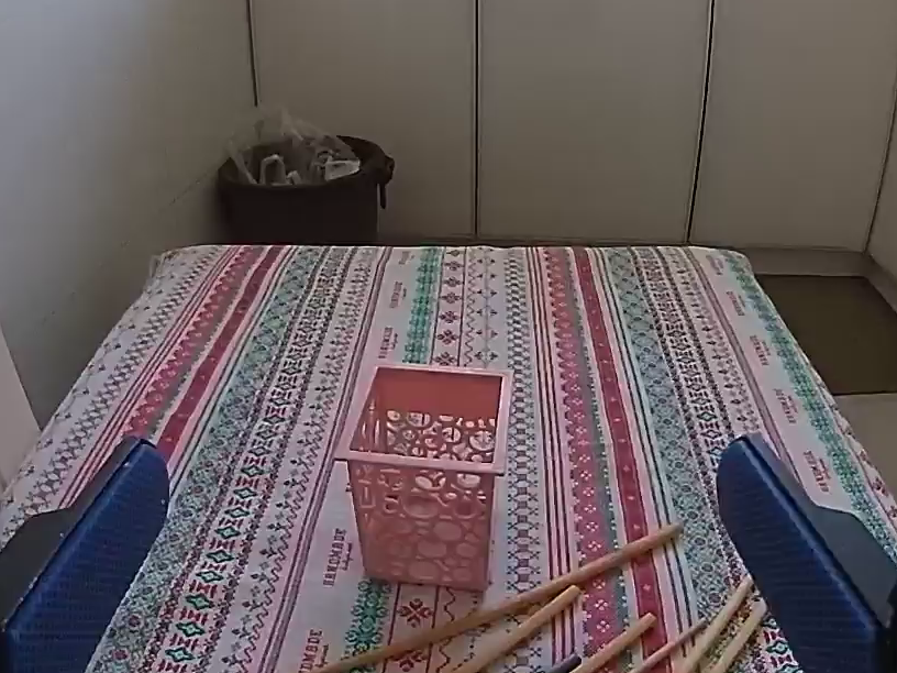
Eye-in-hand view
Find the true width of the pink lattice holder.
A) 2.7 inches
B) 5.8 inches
A
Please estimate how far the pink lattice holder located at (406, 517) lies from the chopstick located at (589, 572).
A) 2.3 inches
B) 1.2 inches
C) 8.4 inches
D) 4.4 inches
D
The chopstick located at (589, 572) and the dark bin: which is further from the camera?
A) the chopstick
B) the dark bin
B
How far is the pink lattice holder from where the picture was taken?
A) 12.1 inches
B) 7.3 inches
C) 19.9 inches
A
